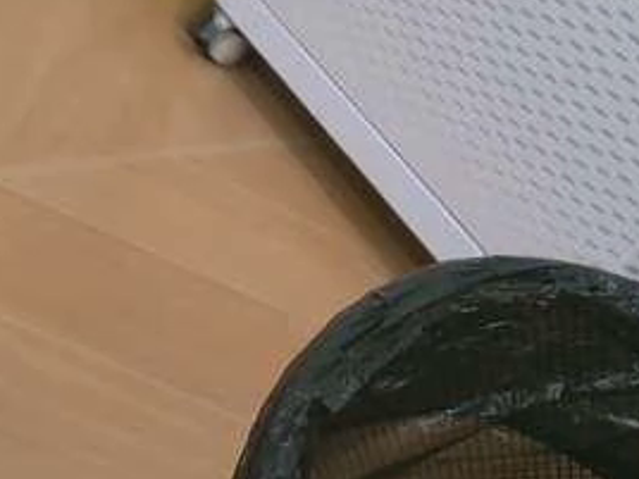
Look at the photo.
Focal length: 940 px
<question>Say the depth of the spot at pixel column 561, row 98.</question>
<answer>81 cm</answer>
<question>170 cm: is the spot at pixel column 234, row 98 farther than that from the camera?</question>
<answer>no</answer>
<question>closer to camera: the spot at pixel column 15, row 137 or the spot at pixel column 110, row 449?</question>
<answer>the spot at pixel column 110, row 449</answer>
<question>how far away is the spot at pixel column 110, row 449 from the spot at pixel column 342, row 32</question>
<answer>49 cm</answer>
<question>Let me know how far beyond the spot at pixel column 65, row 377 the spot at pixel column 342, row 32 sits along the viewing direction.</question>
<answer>28 cm</answer>
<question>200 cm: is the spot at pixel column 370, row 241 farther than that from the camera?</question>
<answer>no</answer>
